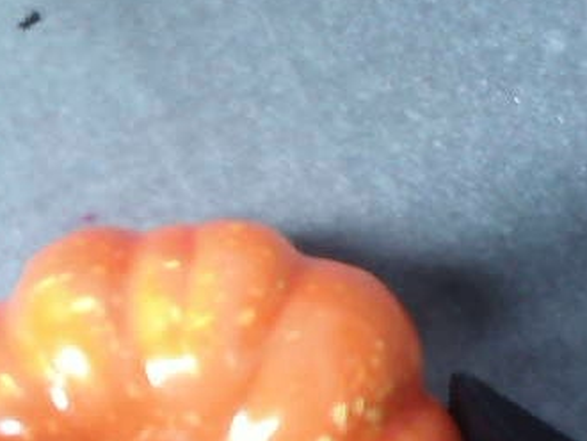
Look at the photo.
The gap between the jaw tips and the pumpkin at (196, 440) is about 2.7 cm.
